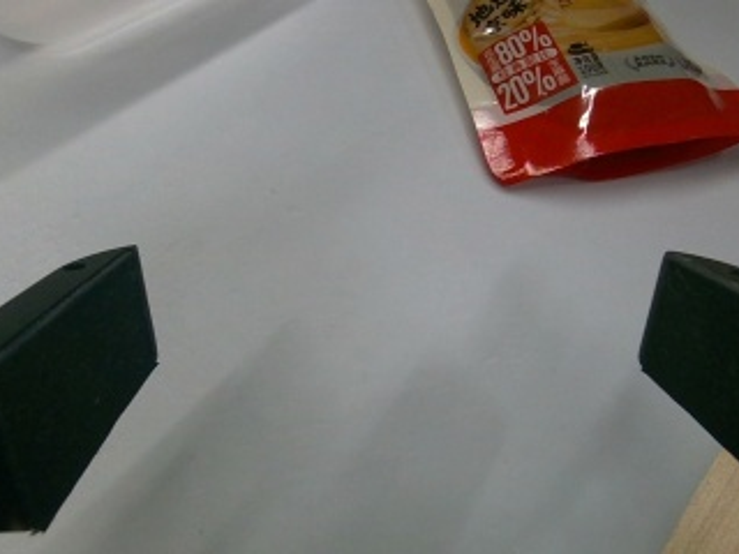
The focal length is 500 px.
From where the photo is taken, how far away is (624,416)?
0.122 meters

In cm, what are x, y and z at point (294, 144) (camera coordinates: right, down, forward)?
(-2.4, -4.3, 16.1)

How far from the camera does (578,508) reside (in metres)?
0.112

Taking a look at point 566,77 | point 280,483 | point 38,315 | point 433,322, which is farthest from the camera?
point 566,77

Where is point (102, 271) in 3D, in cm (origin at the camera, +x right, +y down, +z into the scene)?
(-4.1, -0.1, 7.6)

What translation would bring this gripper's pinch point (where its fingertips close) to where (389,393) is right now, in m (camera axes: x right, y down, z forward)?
(-0.004, 0.026, 0.011)

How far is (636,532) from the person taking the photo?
11.0 cm

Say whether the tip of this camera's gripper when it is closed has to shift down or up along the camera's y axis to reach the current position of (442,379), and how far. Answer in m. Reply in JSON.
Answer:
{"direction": "down", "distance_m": 0.023}

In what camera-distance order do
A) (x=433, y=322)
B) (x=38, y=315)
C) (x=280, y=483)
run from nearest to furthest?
(x=38, y=315) → (x=280, y=483) → (x=433, y=322)

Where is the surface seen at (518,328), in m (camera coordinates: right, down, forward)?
(0.039, 0.014, 0.132)

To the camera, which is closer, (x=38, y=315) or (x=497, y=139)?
(x=38, y=315)

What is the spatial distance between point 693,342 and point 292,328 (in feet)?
0.287

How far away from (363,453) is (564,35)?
5.64 inches

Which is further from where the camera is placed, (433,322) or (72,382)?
(433,322)

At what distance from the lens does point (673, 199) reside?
0.514 ft

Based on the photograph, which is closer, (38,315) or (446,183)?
(38,315)

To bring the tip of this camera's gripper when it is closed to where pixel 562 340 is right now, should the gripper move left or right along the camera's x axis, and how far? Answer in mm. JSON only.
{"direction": "right", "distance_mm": 42}

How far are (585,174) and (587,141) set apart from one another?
0.58 inches

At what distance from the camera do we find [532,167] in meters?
0.151

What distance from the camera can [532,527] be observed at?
0.109m

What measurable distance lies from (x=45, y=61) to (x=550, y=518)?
0.213m

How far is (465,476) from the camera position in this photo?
0.374 ft

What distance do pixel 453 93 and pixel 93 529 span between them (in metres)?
0.164

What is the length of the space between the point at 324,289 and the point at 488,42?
10.5cm

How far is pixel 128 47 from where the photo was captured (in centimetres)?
18.1

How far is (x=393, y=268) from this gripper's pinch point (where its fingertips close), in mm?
28

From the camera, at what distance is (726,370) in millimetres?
72
